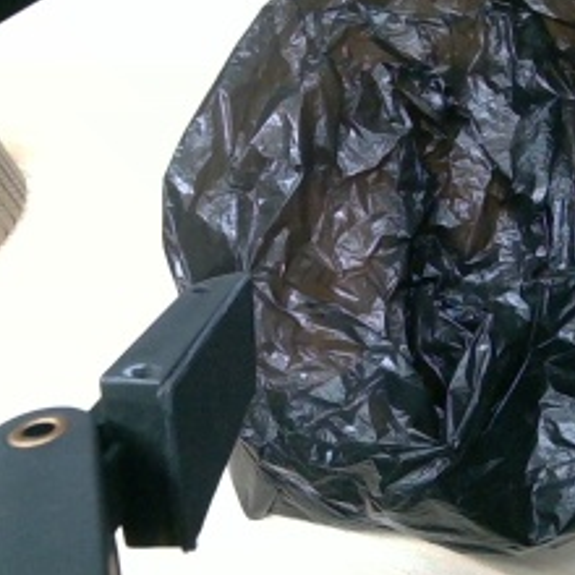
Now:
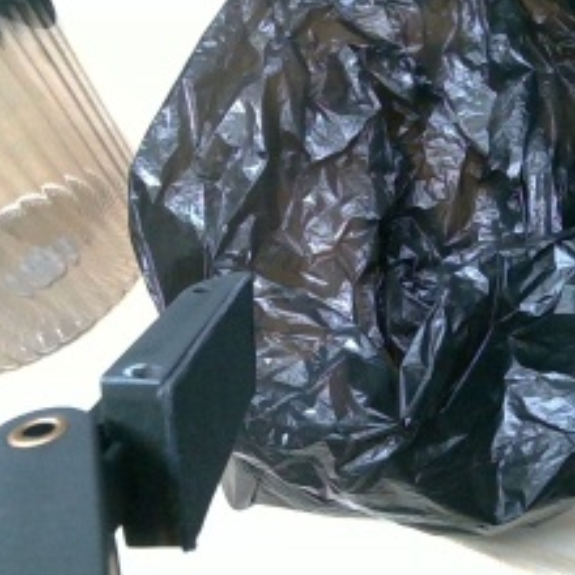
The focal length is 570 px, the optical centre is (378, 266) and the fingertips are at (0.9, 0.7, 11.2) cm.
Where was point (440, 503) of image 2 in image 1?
[479, 523]
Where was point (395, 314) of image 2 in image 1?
[428, 333]
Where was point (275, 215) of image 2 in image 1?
[307, 229]
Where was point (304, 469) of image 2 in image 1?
[345, 485]
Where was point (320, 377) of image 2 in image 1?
[358, 394]
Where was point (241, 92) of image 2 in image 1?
[277, 105]
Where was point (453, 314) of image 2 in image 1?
[497, 340]
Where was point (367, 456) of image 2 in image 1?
[413, 476]
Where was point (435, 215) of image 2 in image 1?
[458, 234]
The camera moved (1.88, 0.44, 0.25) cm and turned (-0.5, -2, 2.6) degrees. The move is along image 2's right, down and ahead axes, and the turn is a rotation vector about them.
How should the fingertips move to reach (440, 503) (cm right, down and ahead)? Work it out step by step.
Match in image 1: (479, 523)
Lens distortion: small
Corrected for the turn = (479, 523) rotated by (0.5, 2, -2.6) degrees = (511, 514)
Disparity in x = 511 − 440 = 71 px
Pixels from centre = 511 − 378 = 133 px
Depth = (focal length × move right − pixels from centre × move ahead) ÷ disparity = (570 × 1.88 − 133 × 0.25) ÷ 71 = (1071.6 − 33.25) ÷ 71 = 1038.35 ÷ 71 = 14.6 cm
Right of the camera = (x − centre x) × depth ÷ focal length = (440 − 378) × 14.6 ÷ 570 = 1.6 cm
Down from the camera = (y − centre y) × depth ÷ focal length = (503 − 266) × 14.6 ÷ 570 = 6.1 cm
From the fingertips = (right, down, depth) − fingertips = (1.6, 6.1, 14.6) − (0.9, 0.7, 11.2) = (0.7, 5.4, 3.4) cm
If I closed now, would that point be between the fingertips? no
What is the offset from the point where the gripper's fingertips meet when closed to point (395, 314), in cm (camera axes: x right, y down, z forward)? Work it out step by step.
Match in image 1: (428, 333)
Lens distortion: small
Corrected for the turn = (428, 333) rotated by (0.5, 2, -2.6) degrees = (451, 325)
Disparity in x = 451 − 395 = 56 px
Pixels from centre = 451 − 378 = 73 px
Depth = (focal length × move right − pixels from centre × move ahead) ÷ disparity = (570 × 1.88 − 73 × 0.25) ÷ 56 = (1071.6 − 18.25) ÷ 56 = 1053.35 ÷ 56 = 18.8 cm
Right of the camera = (x − centre x) × depth ÷ focal length = (395 − 378) × 18.8 ÷ 570 = 0.6 cm
Down from the camera = (y − centre y) × depth ÷ focal length = (314 − 266) × 18.8 ÷ 570 = 1.6 cm
From the fingertips = (right, down, depth) − fingertips = (0.6, 1.6, 18.8) − (0.9, 0.7, 11.2) = (-0.3, 0.9, 7.6) cm
If I closed now, would that point be between the fingertips? no
